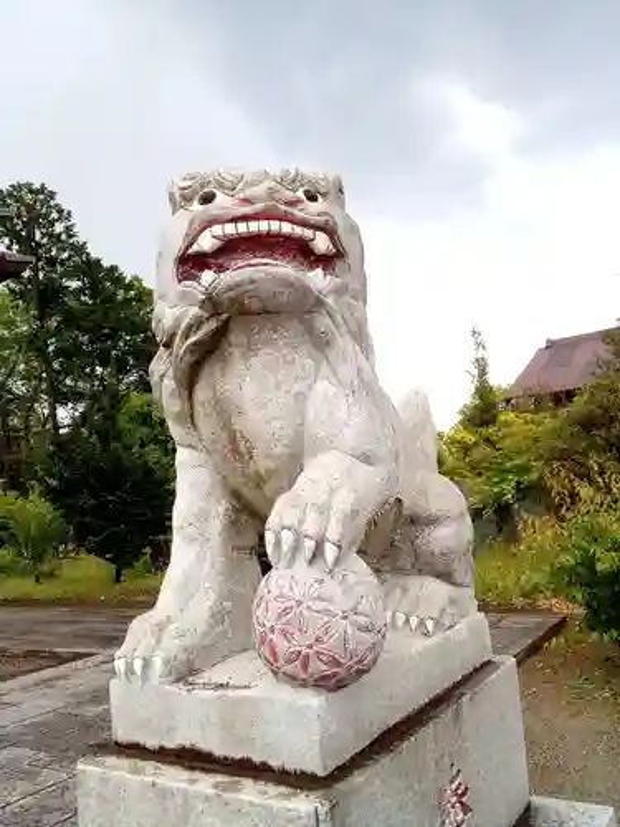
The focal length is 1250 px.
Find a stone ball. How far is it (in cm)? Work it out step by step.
Location: (319, 622)
Edges: (255, 640), (384, 606)
Span in the image = √((384 - 255)² + (640 - 606)²) = 133 px
Physical span ≈ 25.1 cm
Distance = focal length × physical span / span in the image = 1250 × 25.1 / 133 = 235.9 cm
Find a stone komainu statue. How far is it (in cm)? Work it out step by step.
Location: (285, 422)
Edges: (250, 174), (250, 645)
Span in the image = 645 - 174 = 471 px
Physical span ≈ 101.6 cm
Distance = focal length × physical span / span in the image = 1250 × 101.6 / 471 = 269.6 cm
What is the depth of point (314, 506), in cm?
248.1
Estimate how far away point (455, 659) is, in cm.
294.2
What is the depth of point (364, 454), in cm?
265.6
